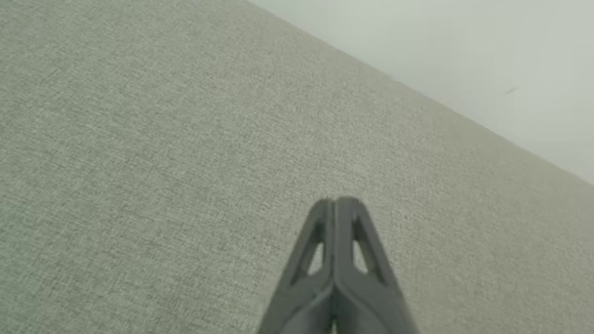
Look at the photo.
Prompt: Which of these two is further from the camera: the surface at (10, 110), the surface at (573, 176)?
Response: the surface at (573, 176)

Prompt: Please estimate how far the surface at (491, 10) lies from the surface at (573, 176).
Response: 22.6 cm

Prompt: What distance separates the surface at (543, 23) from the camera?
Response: 56.7 cm

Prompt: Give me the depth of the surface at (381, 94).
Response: 41.3 cm

